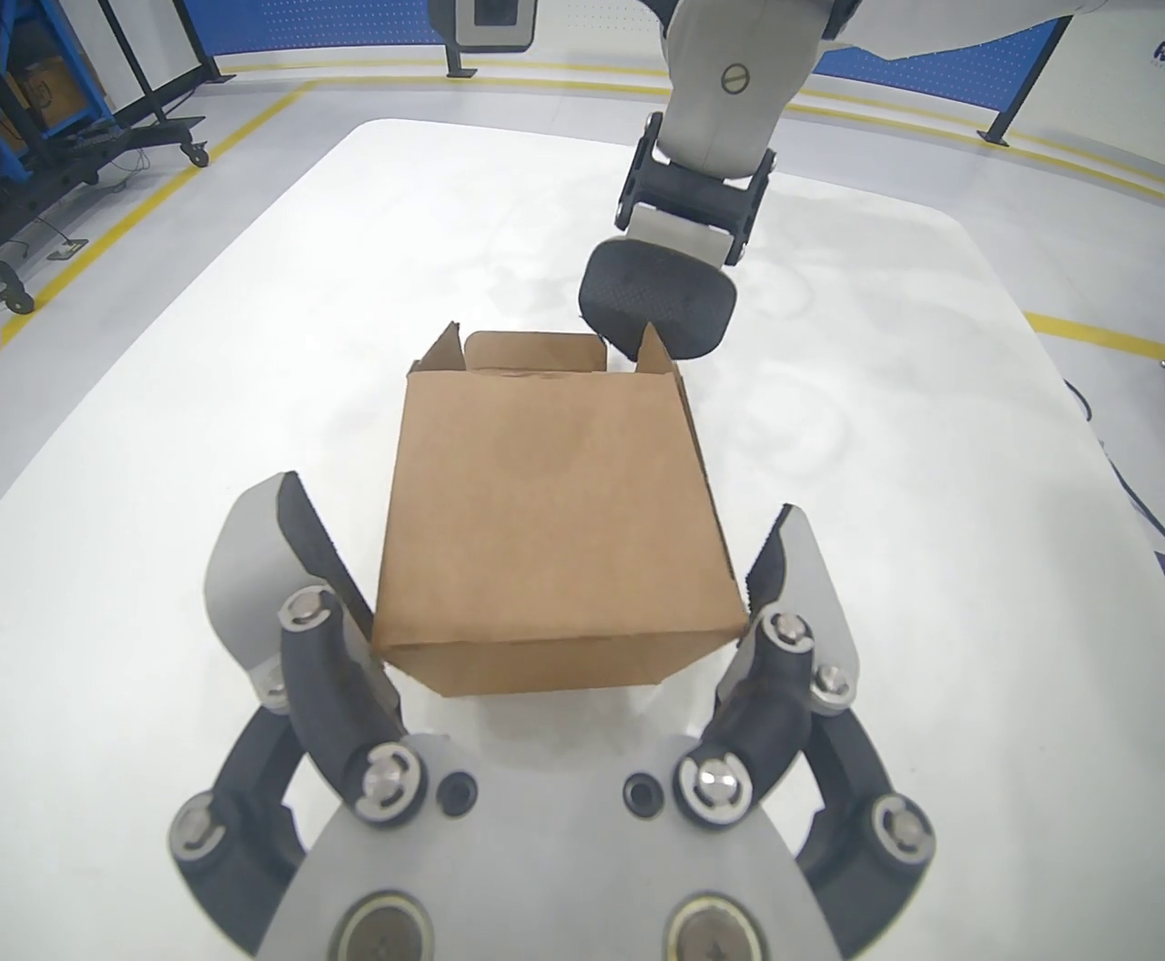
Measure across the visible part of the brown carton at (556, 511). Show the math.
True span ≈ 7.5 cm
Edge pixels: (390, 509), (714, 513)
Span in the image = √((714 - 390)² + (513 - 509)²) = 324 px
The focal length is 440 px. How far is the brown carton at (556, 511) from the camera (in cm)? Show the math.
Distance = focal length × true span / span in the image = 440 × 7.5 / 324 = 10.2 cm
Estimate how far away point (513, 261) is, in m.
0.30
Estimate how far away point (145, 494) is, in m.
0.19
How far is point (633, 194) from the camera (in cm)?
15.7
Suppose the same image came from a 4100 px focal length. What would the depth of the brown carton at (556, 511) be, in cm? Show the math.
Distance = focal length × true span / span in the image = 4100 × 7.5 / 324 = 94.9 cm
